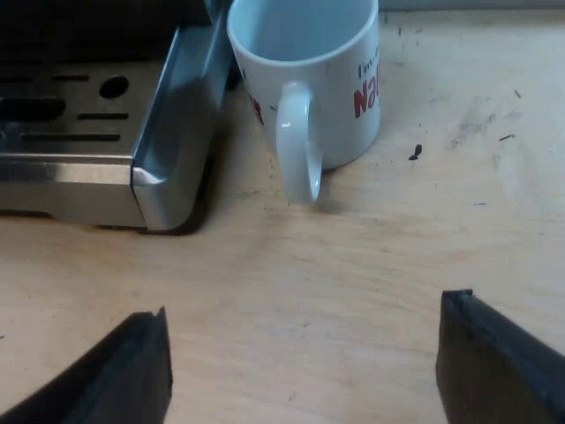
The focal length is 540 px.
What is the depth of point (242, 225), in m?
0.340
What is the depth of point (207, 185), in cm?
35.9
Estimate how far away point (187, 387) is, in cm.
29.4
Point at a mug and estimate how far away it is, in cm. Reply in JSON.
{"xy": [305, 79], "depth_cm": 28.1}
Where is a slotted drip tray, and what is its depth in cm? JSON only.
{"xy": [79, 168], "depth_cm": 31.1}
